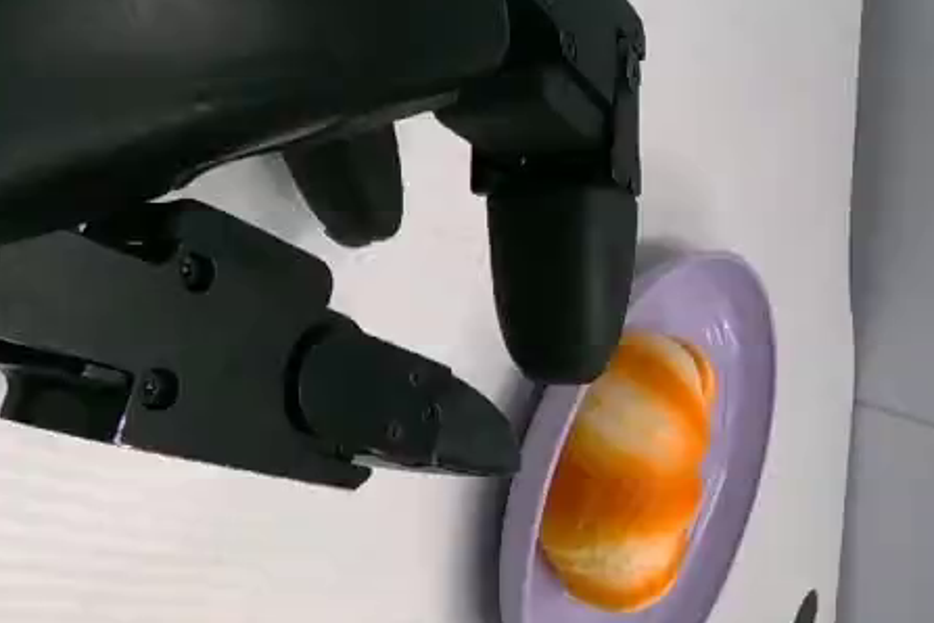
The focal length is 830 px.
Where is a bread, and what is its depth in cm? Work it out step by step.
Position in the image: (623, 496)
Edge pixels: (593, 606), (670, 336)
Apparent span = √((670 − 593)² + (606 − 336)²) = 281 px
Actual span ≈ 9.8 cm
Depth = focal length × actual span ÷ apparent span = 830 × 9.8 ÷ 281 = 28.9 cm
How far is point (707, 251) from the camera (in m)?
0.321
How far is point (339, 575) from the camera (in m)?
0.231
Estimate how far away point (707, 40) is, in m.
0.334
